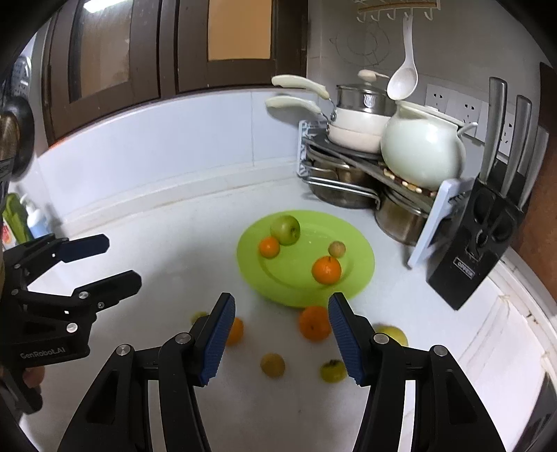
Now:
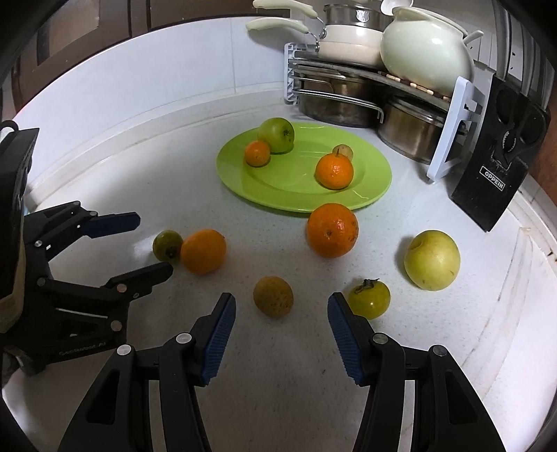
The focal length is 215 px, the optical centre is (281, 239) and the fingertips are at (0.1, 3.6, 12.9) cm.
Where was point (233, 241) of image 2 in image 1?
[247, 323]
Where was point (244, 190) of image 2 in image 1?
[256, 282]
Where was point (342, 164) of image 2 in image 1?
[332, 266]
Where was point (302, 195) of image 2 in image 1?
[300, 290]
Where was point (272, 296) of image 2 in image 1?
[271, 365]
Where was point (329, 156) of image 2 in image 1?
[323, 259]
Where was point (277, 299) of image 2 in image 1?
[274, 367]
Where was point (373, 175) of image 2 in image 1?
[359, 268]
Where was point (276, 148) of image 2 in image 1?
[284, 242]
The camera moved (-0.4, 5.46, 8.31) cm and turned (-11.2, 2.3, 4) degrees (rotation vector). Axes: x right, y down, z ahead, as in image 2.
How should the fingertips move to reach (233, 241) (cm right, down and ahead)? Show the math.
Match in image 1: (247, 323)
Lens distortion: too large to triangulate
Estimated depth ≈ 18.9 cm
Right of the camera = (x - centre x) * depth / focal length = (233 - 281) * 18.9 / 215 = -4.2 cm
Down from the camera = (y - centre y) * depth / focal length = (241 - 239) * 18.9 / 215 = 0.2 cm
From the fingertips = (right, down, depth) - fingertips = (-4.2, 0.2, 18.9) - (0.1, 3.6, 12.9) = (-4.3, -3.4, 6.0) cm
If I closed now, would that point be between the fingertips? no
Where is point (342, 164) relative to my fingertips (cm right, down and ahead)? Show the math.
Match in image 1: (332, 266)
Lens distortion: too large to triangulate
Estimated depth ≈ 20.8 cm
Right of the camera ≈ 6.3 cm
Down from the camera ≈ -7.8 cm
From the fingertips = (right, down, depth) - fingertips = (6.3, -7.8, 20.8) - (0.1, 3.6, 12.9) = (6.2, -11.4, 7.9) cm
If I closed now, would that point be between the fingertips? no
